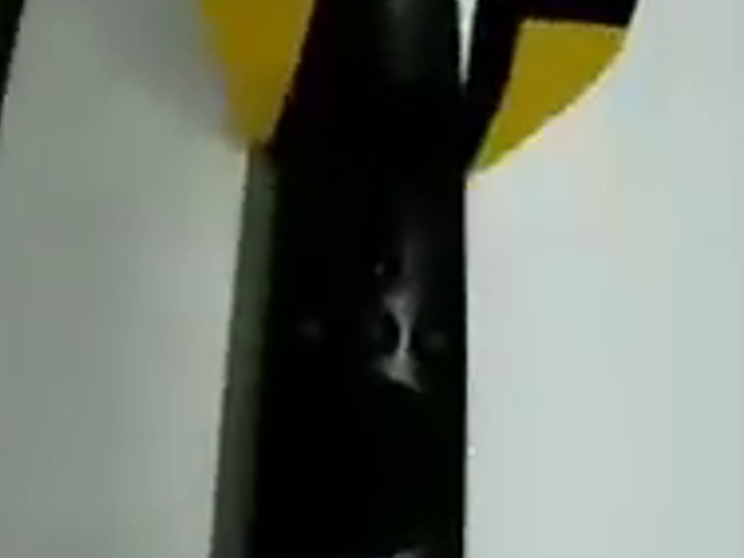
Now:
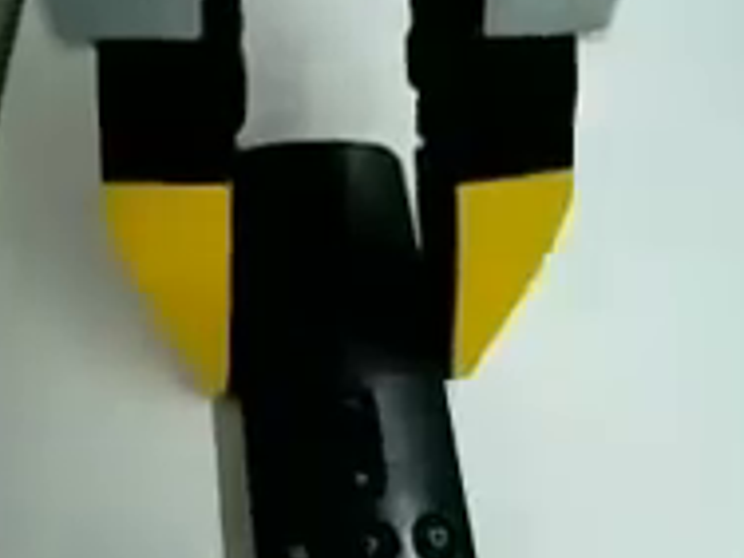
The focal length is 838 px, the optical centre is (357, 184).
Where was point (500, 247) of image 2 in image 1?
[547, 75]
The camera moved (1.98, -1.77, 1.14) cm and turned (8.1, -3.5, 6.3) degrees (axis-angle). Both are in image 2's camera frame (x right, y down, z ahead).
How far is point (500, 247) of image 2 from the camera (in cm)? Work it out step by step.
In image 1: (547, 75)
Lens distortion: small
With the camera's turn undone = (547, 75) rotated by (-8.1, 3.5, -6.3) degrees = (593, 170)
Disparity in x = 593 - 500 = 93 px
Pixels from centre = 593 - 357 = 236 px
Depth = (focal length * move right - pixels from centre * move ahead) / disparity = (838 * 1.98 - 236 * 1.14) / 93 = (1659.24 - 269.04) / 93 = 1390.2 / 93 = 14.9 cm
